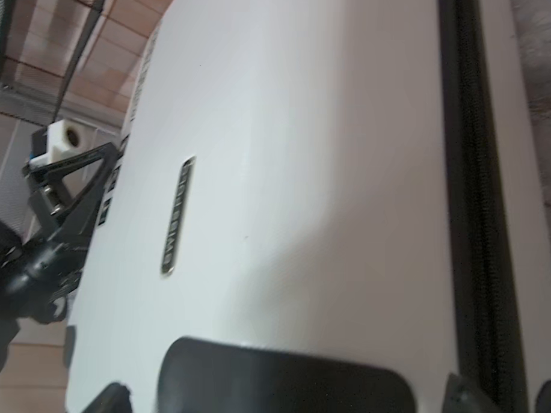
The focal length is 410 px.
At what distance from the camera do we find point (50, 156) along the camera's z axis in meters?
0.412

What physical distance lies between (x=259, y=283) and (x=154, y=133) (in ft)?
0.557

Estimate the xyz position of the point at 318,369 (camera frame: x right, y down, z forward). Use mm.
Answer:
(13, 47, 128)

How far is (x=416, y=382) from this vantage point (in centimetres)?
14.2

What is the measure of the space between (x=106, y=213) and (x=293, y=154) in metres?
0.237

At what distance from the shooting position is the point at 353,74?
0.154 metres

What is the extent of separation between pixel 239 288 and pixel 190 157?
0.082 m

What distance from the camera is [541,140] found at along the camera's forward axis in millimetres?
278

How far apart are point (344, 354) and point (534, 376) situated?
0.106 metres

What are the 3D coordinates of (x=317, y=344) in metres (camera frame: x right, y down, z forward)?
(0.013, 0.040, 0.130)

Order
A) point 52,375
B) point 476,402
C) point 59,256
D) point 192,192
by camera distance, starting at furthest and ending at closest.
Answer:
point 52,375
point 59,256
point 192,192
point 476,402

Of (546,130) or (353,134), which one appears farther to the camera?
(546,130)

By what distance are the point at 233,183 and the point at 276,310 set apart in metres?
0.048

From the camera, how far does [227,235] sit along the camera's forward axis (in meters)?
0.149

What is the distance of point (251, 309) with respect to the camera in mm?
135

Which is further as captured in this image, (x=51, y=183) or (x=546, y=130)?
(x=51, y=183)

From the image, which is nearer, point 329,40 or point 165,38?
point 329,40

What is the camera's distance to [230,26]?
0.662ft

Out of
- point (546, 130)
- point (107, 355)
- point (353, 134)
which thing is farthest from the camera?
point (546, 130)

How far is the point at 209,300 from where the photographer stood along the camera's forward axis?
0.146m

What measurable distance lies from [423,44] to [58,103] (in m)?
0.679

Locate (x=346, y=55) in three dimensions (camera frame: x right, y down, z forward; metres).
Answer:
(0.028, -0.056, 0.155)

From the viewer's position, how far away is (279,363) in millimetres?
127
